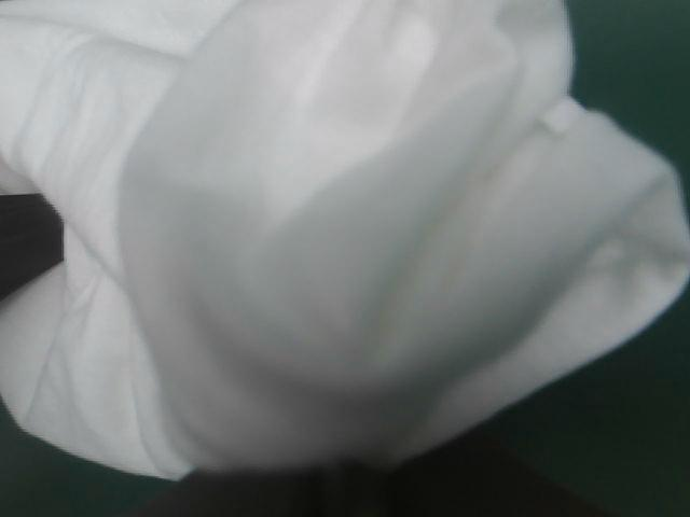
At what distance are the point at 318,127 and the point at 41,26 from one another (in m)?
0.091

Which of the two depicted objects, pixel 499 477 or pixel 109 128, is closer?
pixel 499 477

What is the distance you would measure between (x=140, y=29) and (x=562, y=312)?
123 mm

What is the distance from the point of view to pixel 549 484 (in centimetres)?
6.5

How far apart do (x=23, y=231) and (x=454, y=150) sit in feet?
0.492

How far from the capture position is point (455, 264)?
0.108m

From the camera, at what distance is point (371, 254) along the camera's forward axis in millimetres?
111

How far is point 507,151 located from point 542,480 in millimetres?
62

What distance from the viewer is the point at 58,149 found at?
0.461 ft

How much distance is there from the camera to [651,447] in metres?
0.102

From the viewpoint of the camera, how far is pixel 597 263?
101 millimetres

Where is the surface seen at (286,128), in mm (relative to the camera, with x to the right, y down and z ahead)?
(-13, -24, 120)

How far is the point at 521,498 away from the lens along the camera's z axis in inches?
2.42

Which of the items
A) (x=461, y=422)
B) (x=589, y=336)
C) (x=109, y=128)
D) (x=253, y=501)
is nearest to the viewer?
(x=253, y=501)

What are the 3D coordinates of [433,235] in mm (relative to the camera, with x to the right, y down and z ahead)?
(18, 0, 109)

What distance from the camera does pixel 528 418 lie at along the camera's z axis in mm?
112

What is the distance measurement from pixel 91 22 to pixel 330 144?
0.083 m

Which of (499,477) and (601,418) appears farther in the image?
(601,418)

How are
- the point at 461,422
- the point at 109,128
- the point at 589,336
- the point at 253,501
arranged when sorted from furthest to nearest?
the point at 109,128 → the point at 589,336 → the point at 461,422 → the point at 253,501

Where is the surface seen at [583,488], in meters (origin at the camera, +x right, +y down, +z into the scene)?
(0.049, 0.052, 0.111)

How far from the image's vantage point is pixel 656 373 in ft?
0.321

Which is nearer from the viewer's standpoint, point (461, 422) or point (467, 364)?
point (461, 422)
